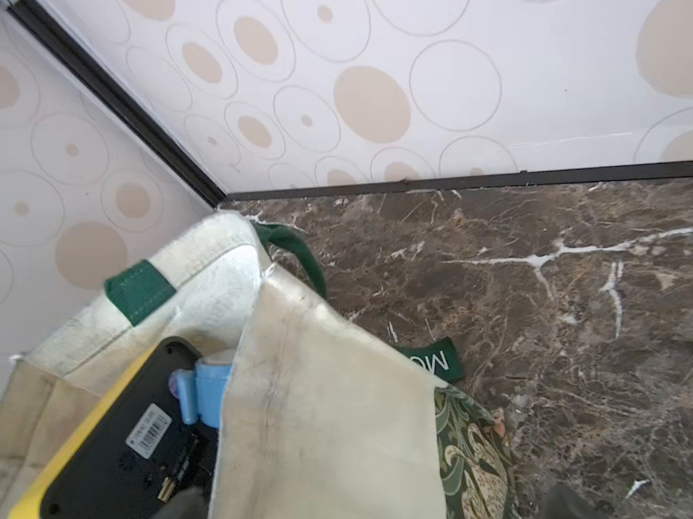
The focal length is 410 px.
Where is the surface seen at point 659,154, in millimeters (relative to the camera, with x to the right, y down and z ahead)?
(318, -99, 396)

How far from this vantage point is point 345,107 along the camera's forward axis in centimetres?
54.1

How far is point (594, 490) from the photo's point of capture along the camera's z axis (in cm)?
26.7

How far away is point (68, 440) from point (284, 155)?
50.2cm

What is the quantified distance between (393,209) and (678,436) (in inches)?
14.42

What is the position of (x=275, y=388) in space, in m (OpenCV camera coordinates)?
(-0.033, 0.057, 0.192)

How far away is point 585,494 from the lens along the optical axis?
0.27 metres

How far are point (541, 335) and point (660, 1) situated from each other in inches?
10.42

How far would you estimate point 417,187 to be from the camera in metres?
0.55

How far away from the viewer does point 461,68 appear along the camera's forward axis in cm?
43.0

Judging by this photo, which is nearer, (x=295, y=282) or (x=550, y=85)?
(x=295, y=282)

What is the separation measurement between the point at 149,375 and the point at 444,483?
0.20 m

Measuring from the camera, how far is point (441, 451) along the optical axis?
0.25m

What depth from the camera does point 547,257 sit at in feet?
1.26

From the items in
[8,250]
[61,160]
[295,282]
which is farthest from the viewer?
[61,160]

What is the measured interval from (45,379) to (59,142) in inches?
19.95

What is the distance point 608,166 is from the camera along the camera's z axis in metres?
0.42

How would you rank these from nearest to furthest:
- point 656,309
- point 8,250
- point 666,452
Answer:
1. point 666,452
2. point 656,309
3. point 8,250

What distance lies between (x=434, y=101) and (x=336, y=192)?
0.21 m

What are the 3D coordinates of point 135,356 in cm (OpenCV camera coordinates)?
(-15.4, 6.8, 30.7)

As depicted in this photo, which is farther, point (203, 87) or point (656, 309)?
point (203, 87)

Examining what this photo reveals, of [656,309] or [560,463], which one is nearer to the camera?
[560,463]

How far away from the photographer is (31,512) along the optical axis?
21.7 centimetres
